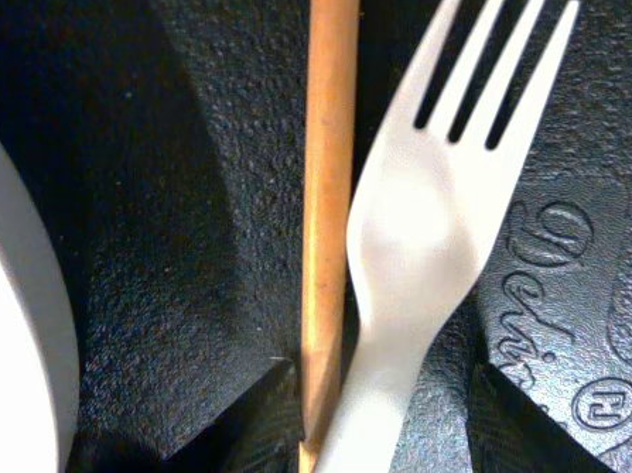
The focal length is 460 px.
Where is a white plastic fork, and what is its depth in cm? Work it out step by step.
Location: (436, 182)
Edges: (354, 201), (489, 251)
Size in the image = √((489 - 354)² + (251 - 201)²) = 144 px
True size ≈ 2.6 cm
Distance = focal length · true size / size in the image = 460 · 2.6 / 144 = 8.3 cm
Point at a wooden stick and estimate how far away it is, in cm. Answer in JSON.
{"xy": [328, 100], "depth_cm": 7.4}
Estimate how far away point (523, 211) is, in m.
0.08
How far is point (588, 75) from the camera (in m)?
0.07
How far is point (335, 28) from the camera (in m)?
0.07
